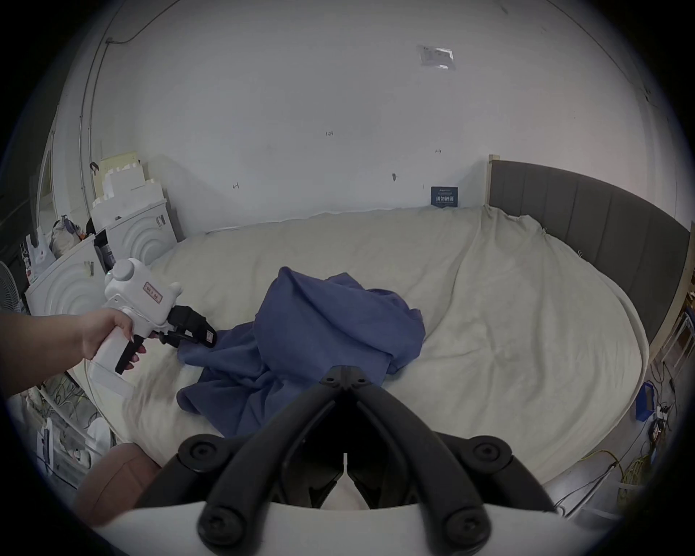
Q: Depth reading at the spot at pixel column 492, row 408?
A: Approx. 18.5cm
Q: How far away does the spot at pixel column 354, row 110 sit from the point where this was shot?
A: Approx. 88.2cm
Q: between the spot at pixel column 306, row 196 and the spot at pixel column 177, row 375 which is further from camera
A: The spot at pixel column 306, row 196
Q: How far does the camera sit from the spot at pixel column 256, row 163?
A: Approx. 104.4cm
